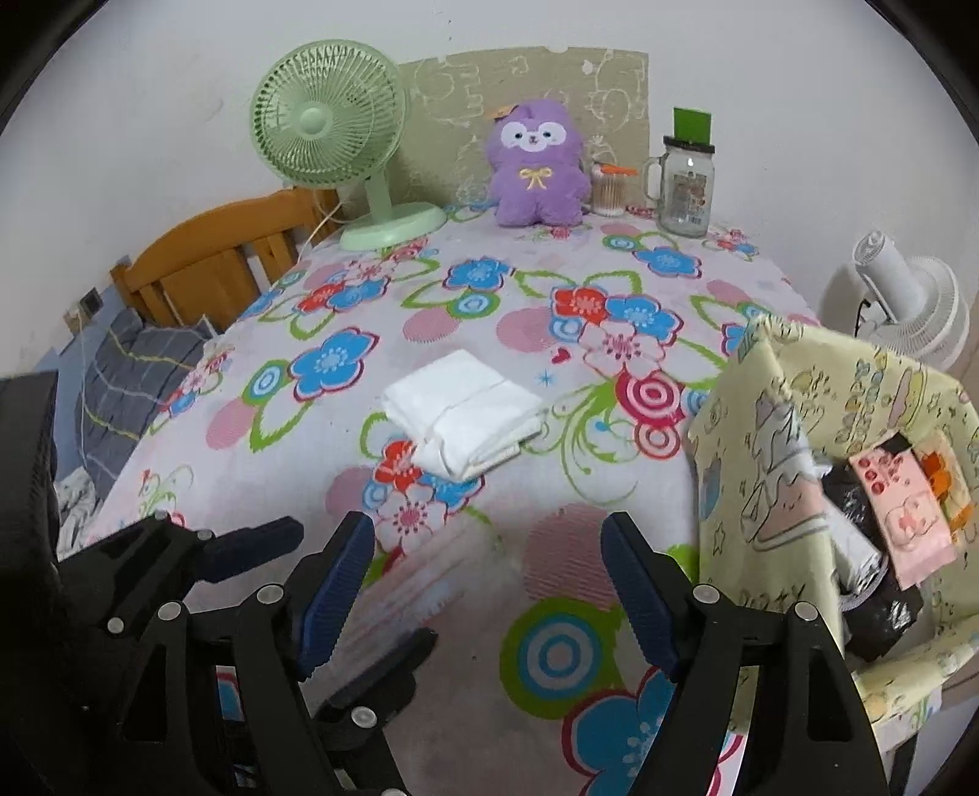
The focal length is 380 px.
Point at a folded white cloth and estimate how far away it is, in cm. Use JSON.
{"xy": [465, 420], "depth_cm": 20.3}
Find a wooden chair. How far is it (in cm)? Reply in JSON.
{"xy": [227, 258], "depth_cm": 67.1}
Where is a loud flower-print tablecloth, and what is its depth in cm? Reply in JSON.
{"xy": [343, 368], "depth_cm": 29.6}
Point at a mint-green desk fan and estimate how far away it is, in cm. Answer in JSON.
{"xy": [331, 129], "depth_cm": 31.4}
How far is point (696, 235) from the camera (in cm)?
41.1
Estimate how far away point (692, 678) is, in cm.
4.8
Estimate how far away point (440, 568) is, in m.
0.18
